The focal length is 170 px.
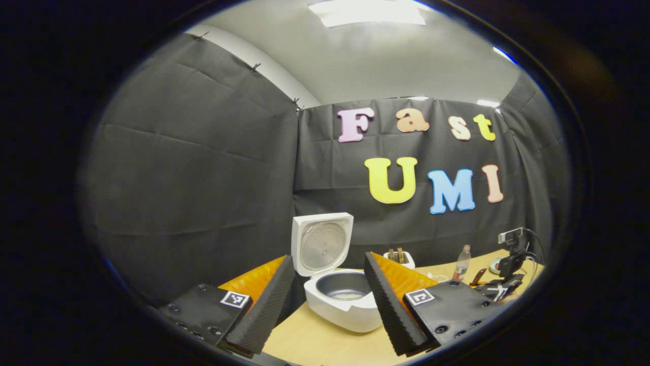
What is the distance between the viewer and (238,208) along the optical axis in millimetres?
749

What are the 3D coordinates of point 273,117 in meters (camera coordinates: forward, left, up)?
(1.070, 0.397, 0.577)

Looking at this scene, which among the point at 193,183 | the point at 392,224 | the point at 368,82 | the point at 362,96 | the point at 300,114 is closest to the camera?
the point at 193,183

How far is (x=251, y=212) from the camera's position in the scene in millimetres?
825

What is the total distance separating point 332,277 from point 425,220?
71.6 centimetres

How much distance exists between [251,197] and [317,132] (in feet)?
2.666

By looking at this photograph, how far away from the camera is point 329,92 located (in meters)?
3.094

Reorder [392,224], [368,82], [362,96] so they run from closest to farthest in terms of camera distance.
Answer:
[392,224] < [368,82] < [362,96]

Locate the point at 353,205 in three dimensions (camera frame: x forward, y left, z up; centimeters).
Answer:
(104.2, -17.4, -15.2)

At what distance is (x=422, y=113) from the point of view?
1.015m

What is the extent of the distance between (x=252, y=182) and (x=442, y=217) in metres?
1.195

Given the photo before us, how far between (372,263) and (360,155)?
3.481ft

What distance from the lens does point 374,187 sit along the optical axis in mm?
1024

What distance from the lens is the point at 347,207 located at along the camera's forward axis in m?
1.054

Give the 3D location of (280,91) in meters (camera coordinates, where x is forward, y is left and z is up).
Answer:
(1.158, 0.406, 0.926)

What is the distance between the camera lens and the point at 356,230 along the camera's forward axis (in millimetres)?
995

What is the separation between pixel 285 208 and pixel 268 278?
102.2cm

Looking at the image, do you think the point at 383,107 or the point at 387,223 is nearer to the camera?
the point at 387,223

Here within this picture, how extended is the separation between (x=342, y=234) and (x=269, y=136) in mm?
858

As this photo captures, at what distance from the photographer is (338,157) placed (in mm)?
1168

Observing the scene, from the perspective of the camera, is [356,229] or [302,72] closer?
[356,229]

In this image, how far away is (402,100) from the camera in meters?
1.100

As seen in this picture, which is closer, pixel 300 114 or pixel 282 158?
pixel 282 158
